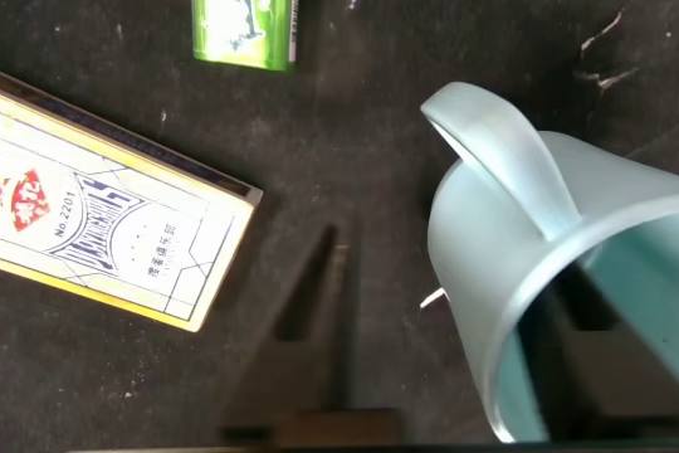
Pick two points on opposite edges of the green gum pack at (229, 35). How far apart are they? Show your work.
Real size ≈ 3.1 cm
Edge pixels: (193, 35), (296, 35)
Size in the image = 296 - 193 = 103 px
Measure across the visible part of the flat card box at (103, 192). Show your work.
Real size ≈ 6.4 cm
Edge pixels: (61, 288), (131, 132)
Size in the image = √((131 - 61)² + (288 - 132)²) = 171 px
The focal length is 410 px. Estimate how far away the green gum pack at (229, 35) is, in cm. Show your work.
Depth = focal length × real size / size in the image = 410 × 3.1 / 103 = 12.3 cm
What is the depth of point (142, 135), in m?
0.145
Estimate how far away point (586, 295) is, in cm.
8.8
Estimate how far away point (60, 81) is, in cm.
13.5
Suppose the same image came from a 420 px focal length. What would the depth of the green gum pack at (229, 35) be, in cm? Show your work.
Depth = focal length × real size / size in the image = 420 × 3.1 / 103 = 12.6 cm
